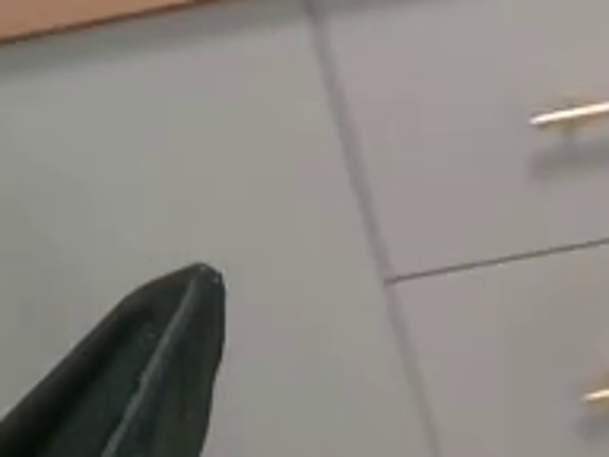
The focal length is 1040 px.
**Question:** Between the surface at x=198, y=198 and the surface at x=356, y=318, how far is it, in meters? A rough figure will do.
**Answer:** 0.14 meters

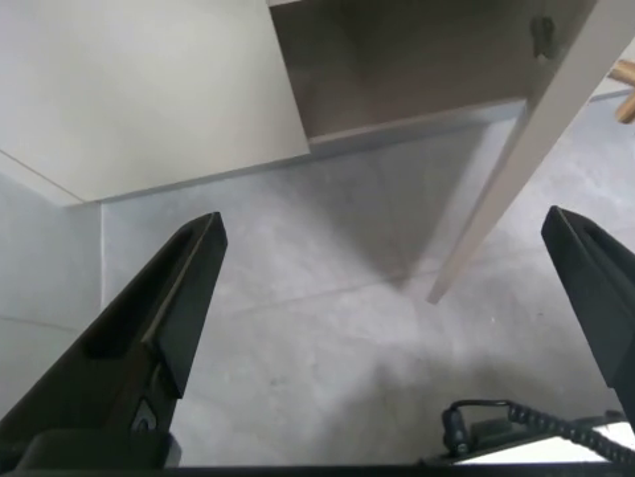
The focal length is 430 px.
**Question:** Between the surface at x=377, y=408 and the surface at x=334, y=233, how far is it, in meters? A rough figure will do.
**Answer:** 0.33 meters

